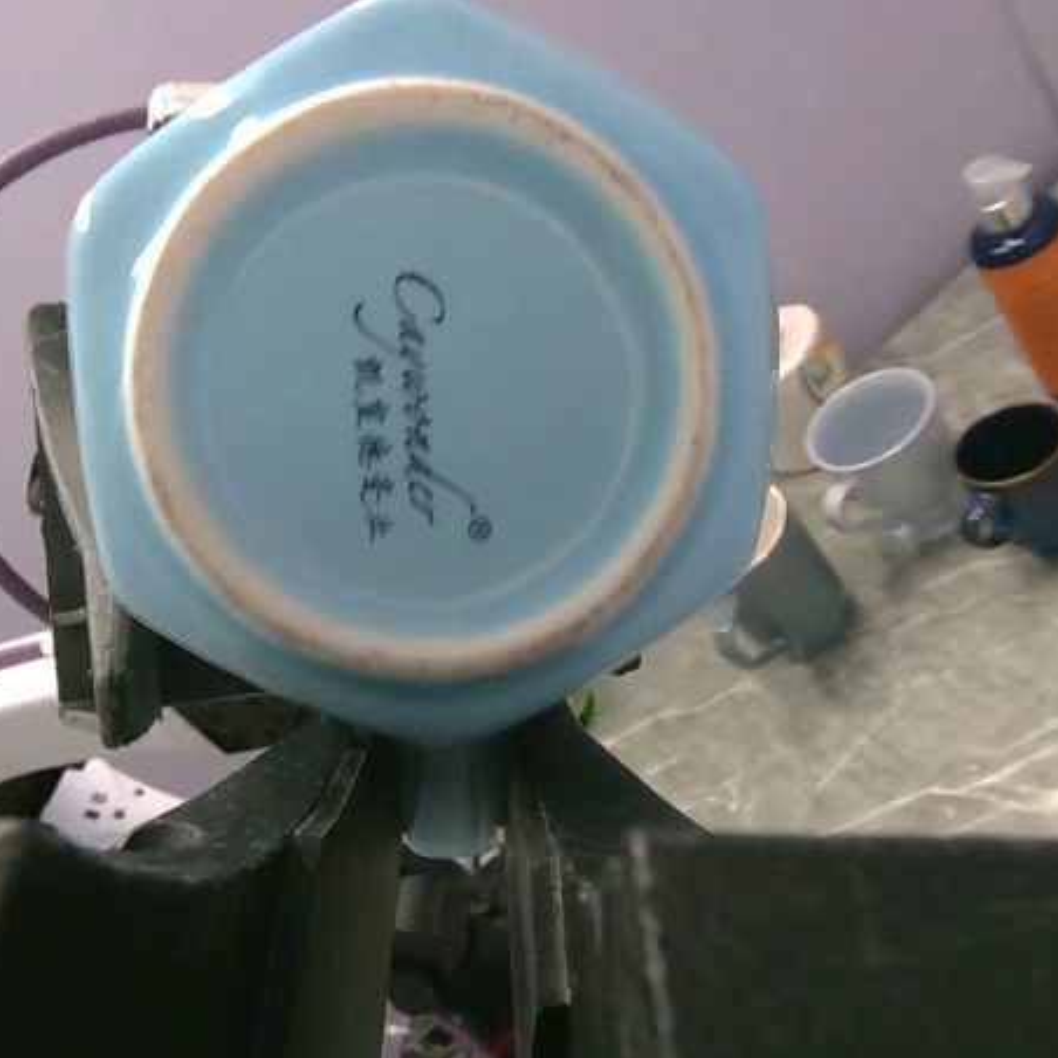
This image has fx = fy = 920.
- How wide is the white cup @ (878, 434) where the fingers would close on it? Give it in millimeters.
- Just about 72 millimeters.
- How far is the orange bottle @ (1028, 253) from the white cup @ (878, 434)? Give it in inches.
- I'd say 5.3 inches.
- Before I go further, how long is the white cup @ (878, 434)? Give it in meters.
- Roughly 0.111 meters.
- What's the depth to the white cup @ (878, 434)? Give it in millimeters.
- That's 606 millimeters.
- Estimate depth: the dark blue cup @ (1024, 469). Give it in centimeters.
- Roughly 55.3 centimeters.
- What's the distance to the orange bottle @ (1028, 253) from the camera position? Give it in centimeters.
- It's about 53.8 centimeters away.
